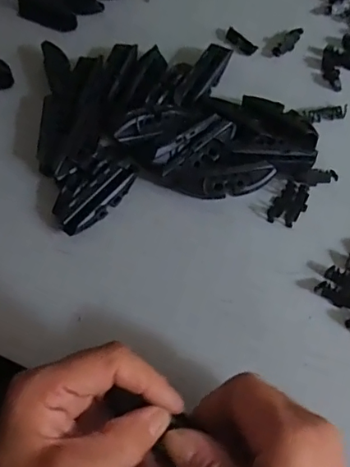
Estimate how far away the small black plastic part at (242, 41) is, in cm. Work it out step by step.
Endpoints: (226, 32), (254, 53)
True size ≈ 3.1 cm
Apparent size = √((254 - 226)² + (53 - 32)²) = 35 px
Focal length ≈ 510 px
Distance = focal length × true size / apparent size = 510 × 3.1 / 35 = 45.2 cm
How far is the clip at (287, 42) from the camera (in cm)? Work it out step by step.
Endpoints: (300, 27), (276, 56)
True size ≈ 3.3 cm
Apparent size = √((300 - 276)² + (56 - 27)²) = 38 px
Distance = focal length × true size / apparent size = 510 × 3.3 / 38 = 44.3 cm
